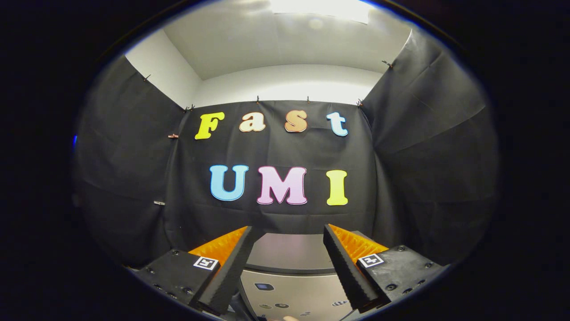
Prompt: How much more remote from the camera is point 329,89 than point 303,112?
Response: 0.27 m

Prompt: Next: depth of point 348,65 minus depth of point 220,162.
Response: 0.71 m

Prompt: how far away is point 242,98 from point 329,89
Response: 1.05 m

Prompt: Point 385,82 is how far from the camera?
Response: 0.73 m

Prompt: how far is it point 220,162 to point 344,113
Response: 1.21 m

